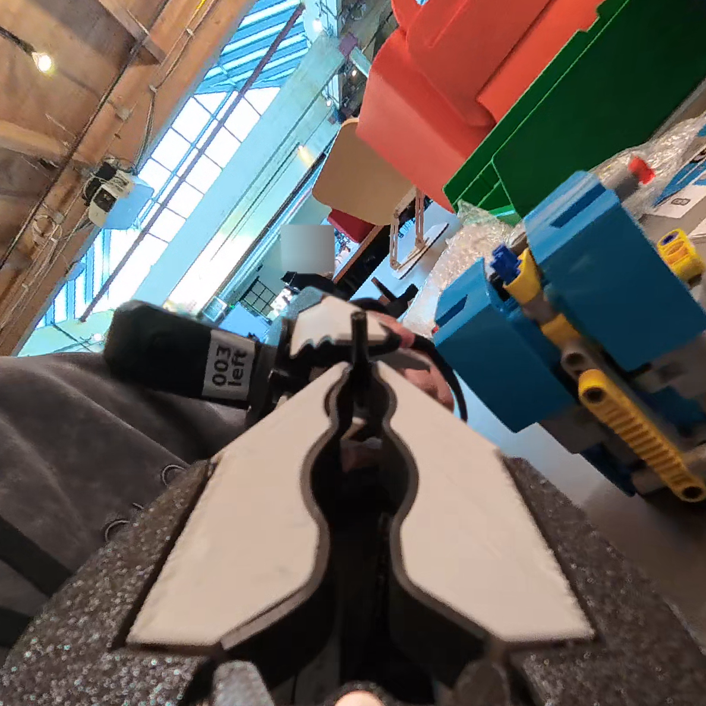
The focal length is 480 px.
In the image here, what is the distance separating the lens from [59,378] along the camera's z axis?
352mm

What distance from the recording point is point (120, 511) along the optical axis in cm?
30.5

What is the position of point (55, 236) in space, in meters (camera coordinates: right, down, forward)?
(-2.863, -1.049, 4.904)

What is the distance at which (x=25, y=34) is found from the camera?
3774mm

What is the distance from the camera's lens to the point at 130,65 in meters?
4.626

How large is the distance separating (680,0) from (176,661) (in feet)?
2.006

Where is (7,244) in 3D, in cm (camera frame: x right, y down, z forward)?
(-333.1, -97.0, 491.0)

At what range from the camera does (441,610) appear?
6.2 centimetres

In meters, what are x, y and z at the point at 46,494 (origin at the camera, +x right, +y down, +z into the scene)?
(-0.181, 0.086, 0.278)

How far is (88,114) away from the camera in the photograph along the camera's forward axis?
15.848ft

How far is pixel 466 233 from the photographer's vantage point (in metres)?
0.563

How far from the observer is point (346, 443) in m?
0.279

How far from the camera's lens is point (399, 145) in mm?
894
